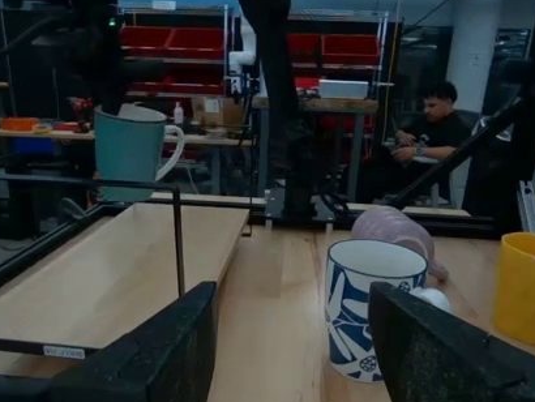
- how far left-right is the white blue-patterned mug at <366, 261> relative to the hand
Measure in centimetres. Tell me briefly.
- Looks like 7.7 centimeters to the right.
- remaining end effector advance to the white blue-patterned mug at <366, 261>? Measure in centimetres. Tell me briefly.
- 23.4 centimeters in the pointing direction.
